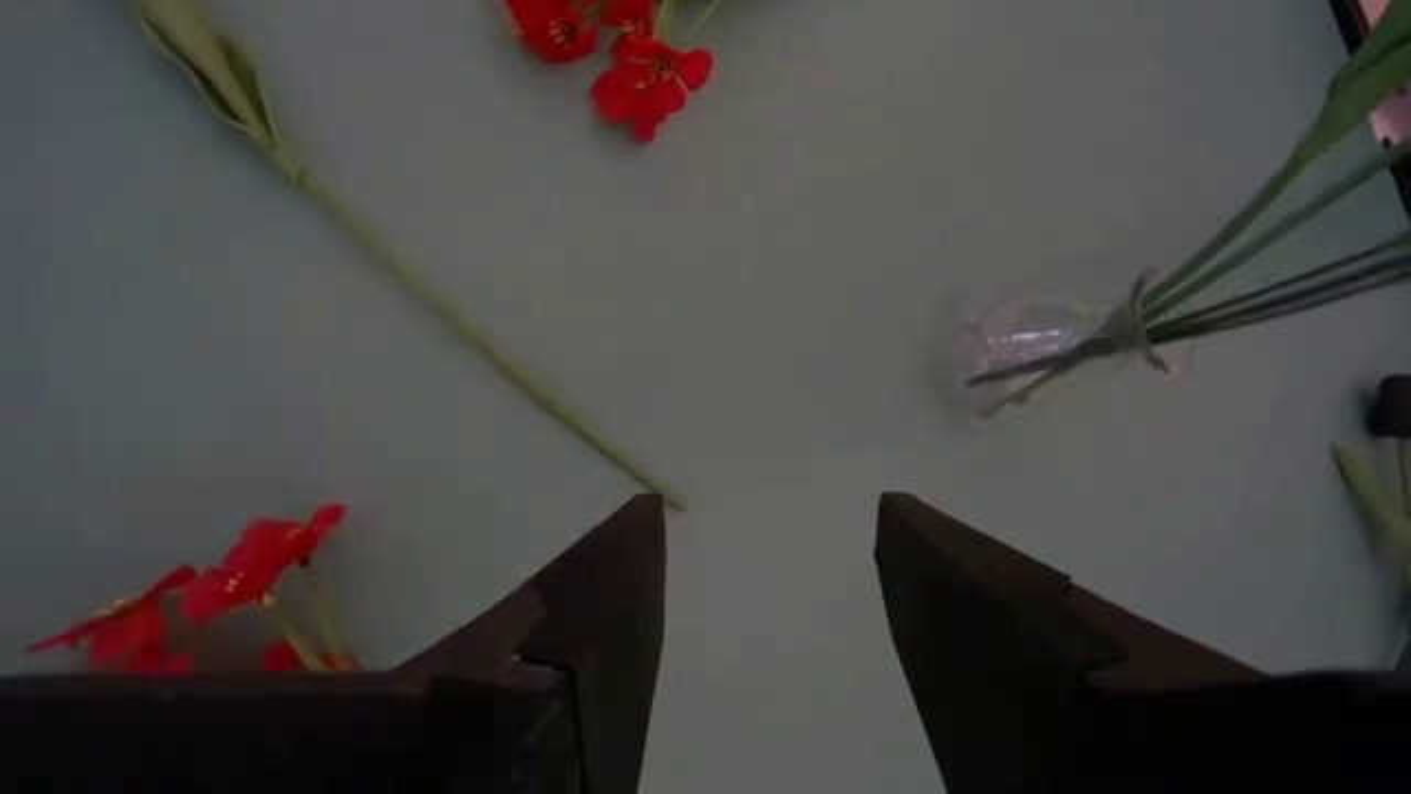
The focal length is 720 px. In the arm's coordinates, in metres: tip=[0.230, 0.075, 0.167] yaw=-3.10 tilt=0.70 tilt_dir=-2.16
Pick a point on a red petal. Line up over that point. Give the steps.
Red petal: at (697, 62)
Spot straight below the gripper: (528, 541)
Offset right in the picture ≈ 0.048 m
Offset up in the picture ≈ 0.186 m
Picture right, in the arm's axes = (cos(yaw), sin(yaw)) = (cos(-3.10), sin(-3.10)) = (-0.999, -0.042)
Picture up, in the arm's axes = (-sin(yaw), cos(yaw)) = (0.042, -0.999)
Move = offset right * picture right + offset up * picture up = 0.048 * (-0.999, -0.042) + 0.186 * (0.042, -0.999) = (-0.040, -0.188) m
Goal = tip + move = (0.230, 0.075) + (-0.040, -0.188) = (0.190, -0.113) m
Distance to move = sqrt((-0.040)^2 + (-0.188)^2) = 0.192 m
Lined up already (within 0.02 m)? 0.192 >= 0.02, so no
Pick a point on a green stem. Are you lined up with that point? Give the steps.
Green stem: at (419, 287)
Spot straight below the gripper: (528, 541)
Offset right in the picture ≈ -0.044 m
Offset up in the picture ≈ 0.091 m
Picture right, in the arm's axes = (cos(yaw), sin(yaw)) = (cos(-3.10), sin(-3.10)) = (-0.999, -0.042)
Picture up, in the arm's axes = (-sin(yaw), cos(yaw)) = (0.042, -0.999)
Move = offset right * picture right + offset up * picture up = -0.044 * (-0.999, -0.042) + 0.091 * (0.042, -0.999) = (0.048, -0.089) m
Goal = tip + move = (0.230, 0.075) + (0.048, -0.089) = (0.278, -0.014) m
Distance to move = sqrt(0.048^2 + (-0.089)^2) = 0.101 m
Lined up (within 0.02 m)? 0.101 >= 0.02, so no
